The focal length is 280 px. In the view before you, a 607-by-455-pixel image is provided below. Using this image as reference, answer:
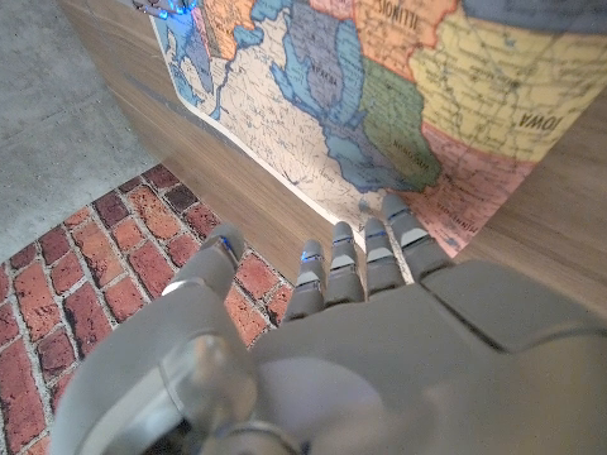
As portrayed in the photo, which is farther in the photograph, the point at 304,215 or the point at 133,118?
the point at 133,118

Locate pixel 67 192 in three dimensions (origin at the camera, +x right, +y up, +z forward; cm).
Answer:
(-63.3, 8.6, 72.6)

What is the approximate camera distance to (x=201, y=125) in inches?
15.02

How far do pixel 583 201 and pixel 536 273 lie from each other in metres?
0.05

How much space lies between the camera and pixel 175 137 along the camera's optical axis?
0.51 m

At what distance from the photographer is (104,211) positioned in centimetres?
67.9

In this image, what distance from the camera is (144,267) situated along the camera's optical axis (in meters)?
0.57

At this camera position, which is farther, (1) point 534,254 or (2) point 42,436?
(2) point 42,436

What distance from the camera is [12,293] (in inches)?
22.28

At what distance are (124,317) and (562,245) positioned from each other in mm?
605

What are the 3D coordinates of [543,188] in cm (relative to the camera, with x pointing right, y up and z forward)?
(10.7, 1.6, 13.2)

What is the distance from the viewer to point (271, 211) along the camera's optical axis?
1.252 ft

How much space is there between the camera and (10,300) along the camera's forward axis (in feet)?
1.83

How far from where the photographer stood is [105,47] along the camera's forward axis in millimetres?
489

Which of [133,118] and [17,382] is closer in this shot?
[17,382]

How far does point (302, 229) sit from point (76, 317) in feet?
1.63

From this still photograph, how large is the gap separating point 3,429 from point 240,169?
1.765 ft

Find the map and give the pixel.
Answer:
(424, 89)
